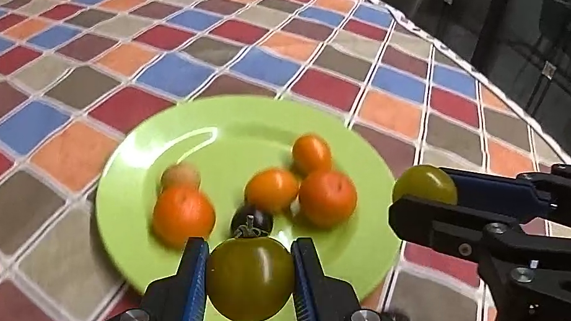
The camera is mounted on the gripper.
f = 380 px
Is the small fruit at (327, 193) too big across to fit between gripper fingers set to 20 mm? Answer yes or no.
Yes
Taking the green plate at (234, 137) as the fixed target, in which direction, right or left, must the small fruit at (327, 193) travel within the frame?
left
In this photo, which way must the small fruit at (327, 193) travel vertically to reach the green plate at (234, 137): up or down?
up
